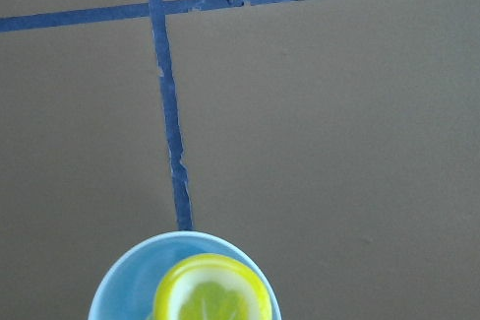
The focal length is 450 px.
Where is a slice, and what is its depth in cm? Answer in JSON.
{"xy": [212, 301], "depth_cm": 14.6}
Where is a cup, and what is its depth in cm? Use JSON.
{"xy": [111, 315], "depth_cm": 18.9}
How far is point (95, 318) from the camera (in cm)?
18.2
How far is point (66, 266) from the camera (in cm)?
26.1
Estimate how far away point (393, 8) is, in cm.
30.9
